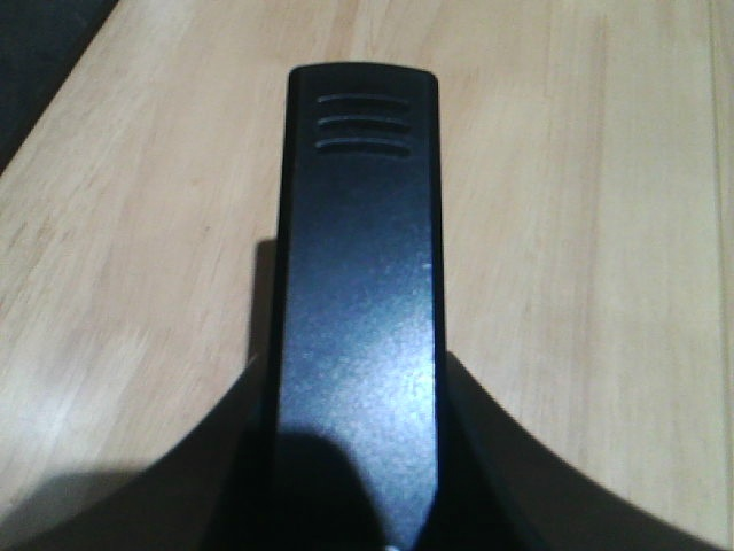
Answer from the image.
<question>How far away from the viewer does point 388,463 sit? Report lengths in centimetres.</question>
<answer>8.2 centimetres</answer>
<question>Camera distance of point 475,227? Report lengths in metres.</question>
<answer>0.209 metres</answer>
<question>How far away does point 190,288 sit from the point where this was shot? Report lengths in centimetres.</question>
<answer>18.3 centimetres</answer>
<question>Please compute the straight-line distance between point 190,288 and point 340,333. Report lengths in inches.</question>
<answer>4.1 inches</answer>
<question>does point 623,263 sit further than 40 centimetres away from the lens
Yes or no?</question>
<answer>No</answer>
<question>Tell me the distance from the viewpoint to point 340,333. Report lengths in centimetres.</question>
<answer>9.2 centimetres</answer>
